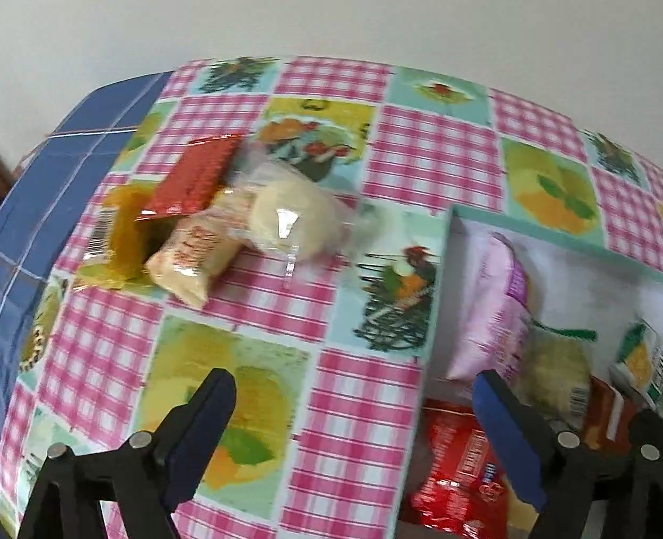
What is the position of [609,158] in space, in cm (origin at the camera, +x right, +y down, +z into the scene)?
(33.8, -14.4, 27.5)

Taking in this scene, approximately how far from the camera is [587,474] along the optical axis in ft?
0.151

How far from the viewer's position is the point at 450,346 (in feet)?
0.625

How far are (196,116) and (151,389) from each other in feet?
0.944

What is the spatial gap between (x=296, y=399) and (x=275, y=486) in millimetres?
58

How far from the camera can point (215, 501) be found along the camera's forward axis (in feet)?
0.515

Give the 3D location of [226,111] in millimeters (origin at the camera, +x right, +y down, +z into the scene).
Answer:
(-118, -175, 319)

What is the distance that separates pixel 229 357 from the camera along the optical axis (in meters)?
0.204

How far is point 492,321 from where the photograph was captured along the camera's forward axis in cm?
15.9

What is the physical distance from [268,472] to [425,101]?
0.359 m

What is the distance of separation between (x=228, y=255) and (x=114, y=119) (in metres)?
0.360

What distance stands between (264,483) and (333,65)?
1.344ft

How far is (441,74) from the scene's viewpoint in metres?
0.329

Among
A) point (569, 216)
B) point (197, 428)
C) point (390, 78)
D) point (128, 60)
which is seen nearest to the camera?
point (197, 428)

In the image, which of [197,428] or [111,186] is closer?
[197,428]

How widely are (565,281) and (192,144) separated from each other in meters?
0.358

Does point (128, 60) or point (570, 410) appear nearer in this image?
point (570, 410)

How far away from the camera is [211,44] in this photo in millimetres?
358

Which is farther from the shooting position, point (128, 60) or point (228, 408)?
point (128, 60)

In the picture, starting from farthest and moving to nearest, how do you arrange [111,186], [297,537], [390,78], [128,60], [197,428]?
[128,60] → [390,78] → [111,186] → [297,537] → [197,428]

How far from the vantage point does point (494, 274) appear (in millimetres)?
175

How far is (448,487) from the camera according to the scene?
122mm

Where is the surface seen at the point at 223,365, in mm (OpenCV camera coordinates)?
(-73, 62, 201)
